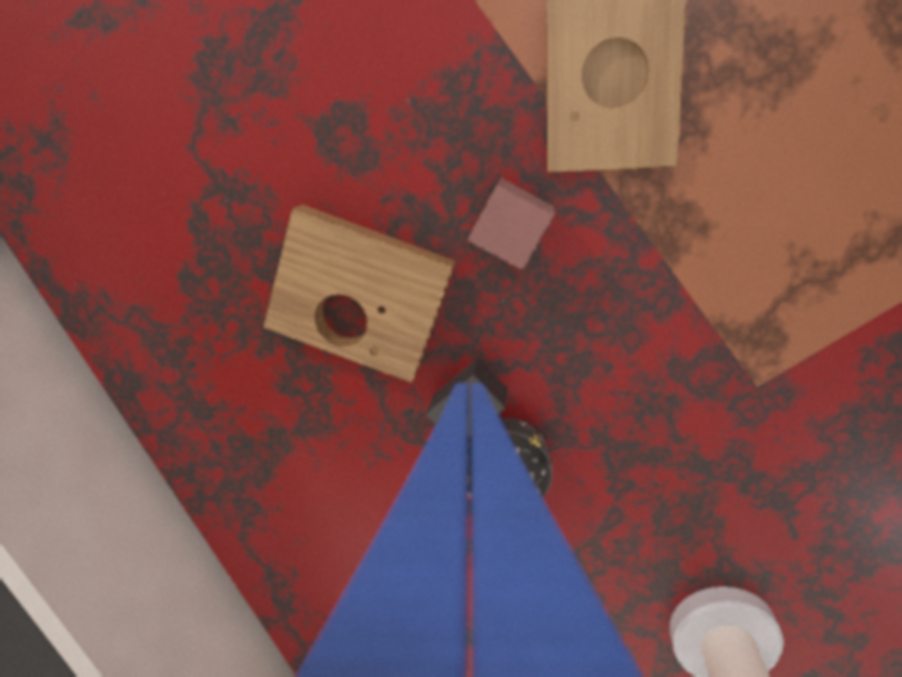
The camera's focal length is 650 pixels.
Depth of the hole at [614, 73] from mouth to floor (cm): 0.9
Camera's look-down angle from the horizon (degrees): 69
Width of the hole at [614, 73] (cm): 4.4
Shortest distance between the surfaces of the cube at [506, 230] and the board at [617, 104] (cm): 2.0
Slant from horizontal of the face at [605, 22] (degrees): 0
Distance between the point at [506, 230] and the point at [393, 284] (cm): 10.0
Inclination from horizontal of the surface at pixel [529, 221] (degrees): 0
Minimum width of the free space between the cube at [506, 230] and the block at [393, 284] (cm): 2.8
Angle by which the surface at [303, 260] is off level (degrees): 0
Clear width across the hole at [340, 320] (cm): 4.3
